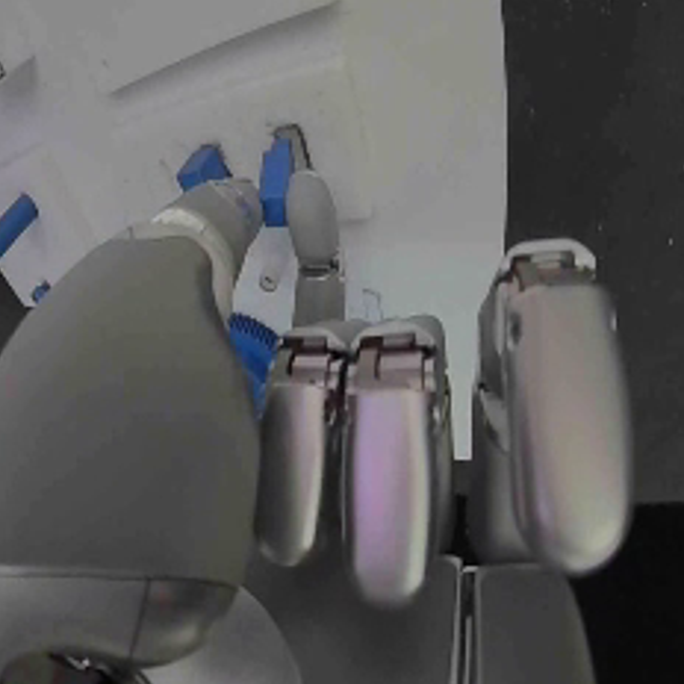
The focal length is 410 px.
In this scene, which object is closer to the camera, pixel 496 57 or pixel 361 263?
pixel 496 57

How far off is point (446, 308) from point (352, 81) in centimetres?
9.4

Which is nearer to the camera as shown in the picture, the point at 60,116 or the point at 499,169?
the point at 499,169

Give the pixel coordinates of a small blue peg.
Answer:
(252, 352)

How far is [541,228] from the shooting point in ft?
0.490

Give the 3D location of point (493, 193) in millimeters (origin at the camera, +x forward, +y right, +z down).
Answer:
(141, 58, -42)

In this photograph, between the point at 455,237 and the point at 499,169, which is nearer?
the point at 499,169

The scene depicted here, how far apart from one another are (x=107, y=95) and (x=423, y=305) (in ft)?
0.546

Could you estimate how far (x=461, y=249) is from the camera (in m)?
0.160

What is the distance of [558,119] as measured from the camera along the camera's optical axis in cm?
12.2

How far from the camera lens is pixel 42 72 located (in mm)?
141

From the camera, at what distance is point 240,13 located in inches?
4.26

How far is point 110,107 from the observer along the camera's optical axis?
15.0 cm

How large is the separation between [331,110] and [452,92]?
0.041 m

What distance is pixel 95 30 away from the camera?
0.117 metres

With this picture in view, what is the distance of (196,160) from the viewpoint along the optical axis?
0.458 feet

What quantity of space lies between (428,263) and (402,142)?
0.152 feet

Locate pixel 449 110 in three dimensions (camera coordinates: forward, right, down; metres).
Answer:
(0.125, 0.039, -0.061)
